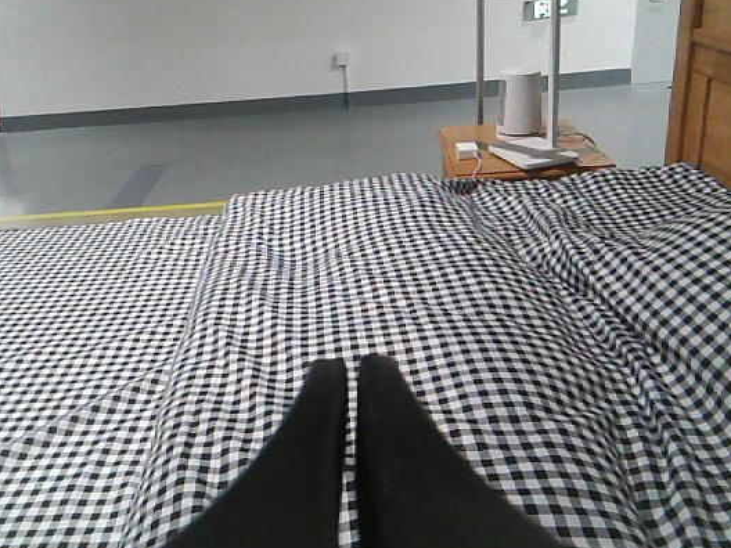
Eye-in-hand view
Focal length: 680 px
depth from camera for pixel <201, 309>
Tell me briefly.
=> The camera is separated from pixel <201, 309> by 94.9 centimetres.
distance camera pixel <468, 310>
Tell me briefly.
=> The camera sees pixel <468, 310> at a depth of 89.9 centimetres.
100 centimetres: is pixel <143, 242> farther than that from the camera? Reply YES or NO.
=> YES
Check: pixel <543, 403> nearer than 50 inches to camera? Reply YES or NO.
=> YES
